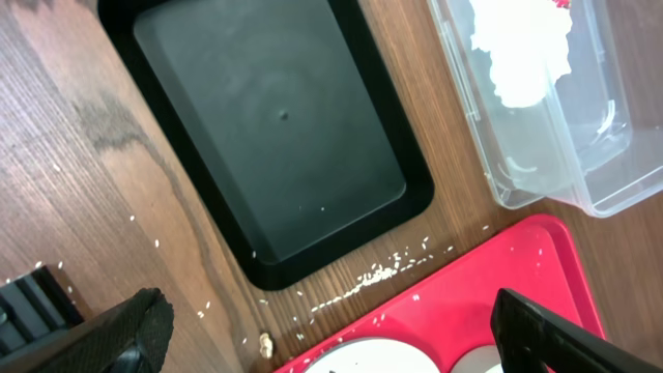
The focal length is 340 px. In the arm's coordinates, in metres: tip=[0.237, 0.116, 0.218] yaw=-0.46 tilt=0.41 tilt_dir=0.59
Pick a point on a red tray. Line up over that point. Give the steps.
Red tray: pixel (436, 316)
Spot straight below the gripper: (279, 197)
Error right in the image ≈ 0.173 m
Error up in the image ≈ -0.137 m
Image right, in the arm's axes = (cos(yaw), sin(yaw)) = (cos(-0.46), sin(-0.46)) = (0.896, -0.444)
Image up, in the arm's axes = (-sin(yaw), cos(yaw)) = (0.444, 0.896)
Move = error right * image right + error up * image up = 0.173 * (0.896, -0.444) + (-0.137) * (0.444, 0.896) = (0.094, -0.200) m
Goal = tip + move = (0.237, 0.116) + (0.094, -0.200) = (0.331, -0.084) m
Length of the move = sqrt(0.094^2 + (-0.200)^2) = 0.221 m
Lined up already (within 0.02 m)? 0.221 >= 0.02, so no
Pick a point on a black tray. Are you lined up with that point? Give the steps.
Black tray: pixel (259, 72)
Spot straight below the gripper: (279, 197)
Error right in the image ≈ -0.017 m
Error up in the image ≈ 0.114 m
Image right, in the arm's axes = (cos(yaw), sin(yaw)) = (cos(-0.46), sin(-0.46)) = (0.896, -0.444)
Image up, in the arm's axes = (-sin(yaw), cos(yaw)) = (0.444, 0.896)
Move = error right * image right + error up * image up = -0.017 * (0.896, -0.444) + 0.114 * (0.444, 0.896) = (0.035, 0.110) m
Goal = tip + move = (0.237, 0.116) + (0.035, 0.110) = (0.272, 0.226) m
Length of the move = sqrt(0.035^2 + 0.110^2) = 0.115 m
Lined up (within 0.02 m)? 0.115 >= 0.02, so no
